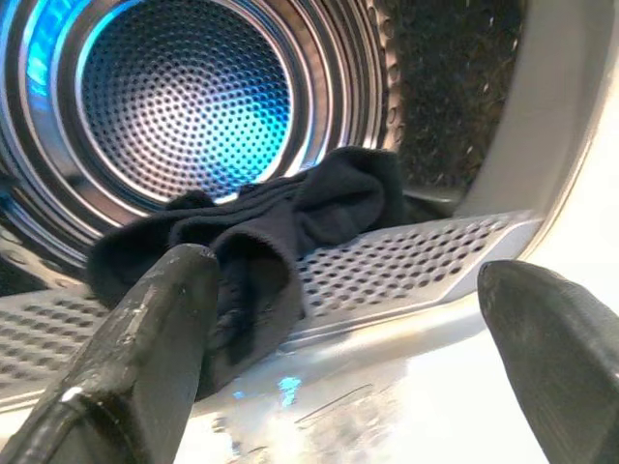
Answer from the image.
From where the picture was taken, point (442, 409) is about 6.5 in away.
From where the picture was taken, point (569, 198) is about 7.5 in away.
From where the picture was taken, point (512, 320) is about 3.3 in away.
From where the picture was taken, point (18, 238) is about 20.1 in away.
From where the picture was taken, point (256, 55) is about 25.6 in away.
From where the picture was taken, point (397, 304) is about 6.9 in away.
